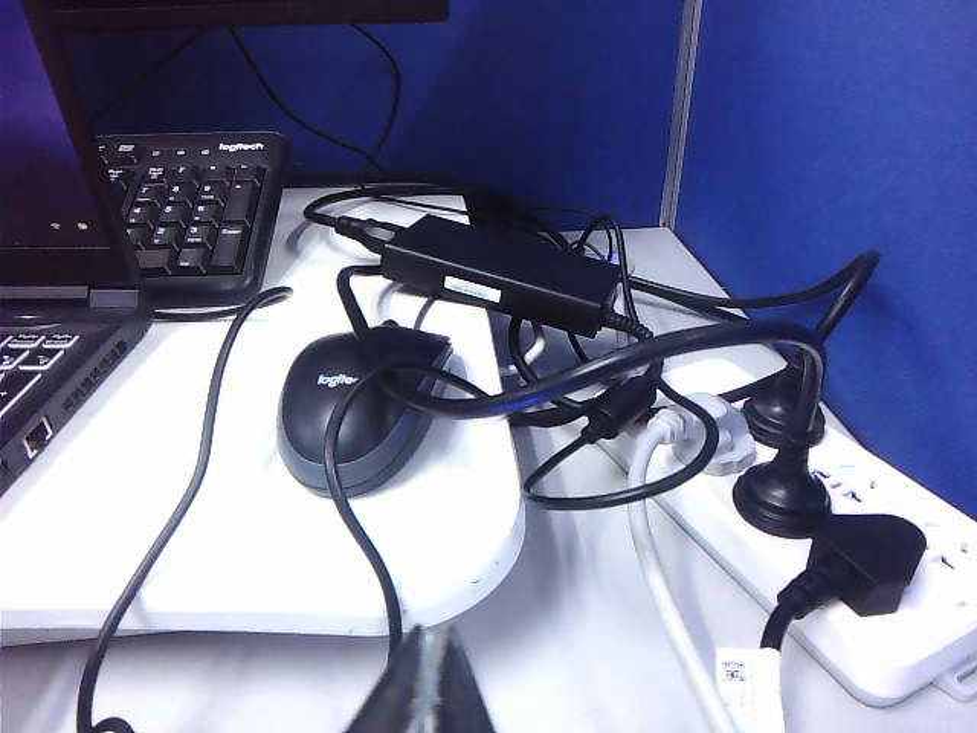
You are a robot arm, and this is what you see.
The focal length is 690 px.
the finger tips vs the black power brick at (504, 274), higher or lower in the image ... lower
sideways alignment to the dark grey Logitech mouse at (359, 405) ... left: 4.5 centimeters
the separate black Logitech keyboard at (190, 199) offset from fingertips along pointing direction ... 35.7 centimeters
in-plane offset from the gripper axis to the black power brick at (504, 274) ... right: 0.7 centimeters and down: 7.9 centimeters
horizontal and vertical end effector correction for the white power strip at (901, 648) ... right: 14.9 centimeters and down: 13.1 centimeters
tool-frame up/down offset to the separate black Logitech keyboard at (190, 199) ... down: 5.8 centimeters
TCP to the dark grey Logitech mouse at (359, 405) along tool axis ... 14.7 centimeters
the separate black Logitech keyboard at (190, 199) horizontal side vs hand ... left
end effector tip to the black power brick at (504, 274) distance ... 30.9 centimeters
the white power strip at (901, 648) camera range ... 24.5 centimeters
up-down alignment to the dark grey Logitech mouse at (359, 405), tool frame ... down: 6.5 centimeters
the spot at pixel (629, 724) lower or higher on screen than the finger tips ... lower
